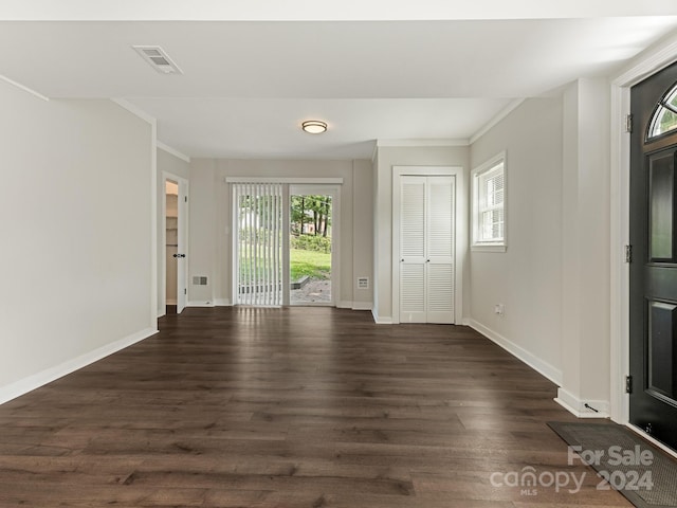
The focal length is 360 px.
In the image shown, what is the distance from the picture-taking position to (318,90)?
2592 millimetres

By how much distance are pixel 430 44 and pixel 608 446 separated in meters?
2.45

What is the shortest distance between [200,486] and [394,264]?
3.91m

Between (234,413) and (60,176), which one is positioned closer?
(234,413)

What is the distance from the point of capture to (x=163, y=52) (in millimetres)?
2059

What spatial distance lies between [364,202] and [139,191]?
360 cm

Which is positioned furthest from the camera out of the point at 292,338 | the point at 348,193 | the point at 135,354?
the point at 348,193

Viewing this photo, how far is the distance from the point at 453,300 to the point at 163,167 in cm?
487

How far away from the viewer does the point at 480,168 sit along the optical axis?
183 inches

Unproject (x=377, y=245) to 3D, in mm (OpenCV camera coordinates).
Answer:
(569, -132, 5273)

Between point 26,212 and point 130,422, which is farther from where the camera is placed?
point 26,212

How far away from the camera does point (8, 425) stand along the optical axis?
2193mm

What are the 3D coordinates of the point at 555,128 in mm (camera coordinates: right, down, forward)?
(1785, -1029, 2939)

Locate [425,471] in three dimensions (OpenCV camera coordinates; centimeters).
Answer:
(44, 108, 179)

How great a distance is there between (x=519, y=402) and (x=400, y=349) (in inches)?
57.9

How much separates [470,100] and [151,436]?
3.91 metres

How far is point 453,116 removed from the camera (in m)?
4.18

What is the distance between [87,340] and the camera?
11.0 ft

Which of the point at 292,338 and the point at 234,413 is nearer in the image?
the point at 234,413

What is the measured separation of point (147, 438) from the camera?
6.77ft

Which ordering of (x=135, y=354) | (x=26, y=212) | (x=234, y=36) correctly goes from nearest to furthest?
(x=234, y=36) → (x=26, y=212) → (x=135, y=354)

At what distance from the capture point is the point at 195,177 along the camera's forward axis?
650 centimetres

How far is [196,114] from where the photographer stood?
424 centimetres
